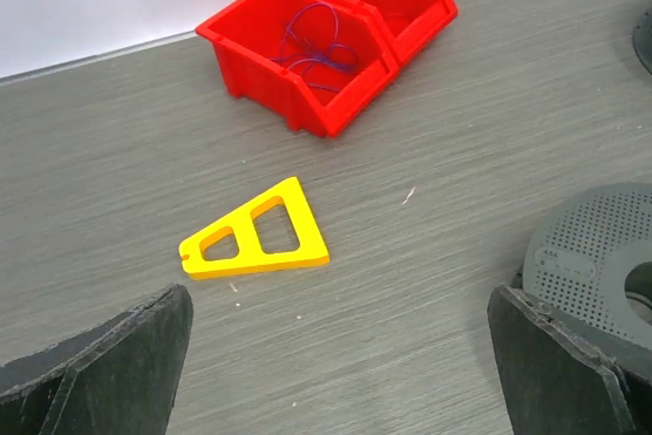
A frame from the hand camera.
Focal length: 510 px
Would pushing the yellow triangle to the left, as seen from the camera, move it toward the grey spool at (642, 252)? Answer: no
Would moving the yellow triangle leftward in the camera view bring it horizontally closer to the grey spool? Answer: no
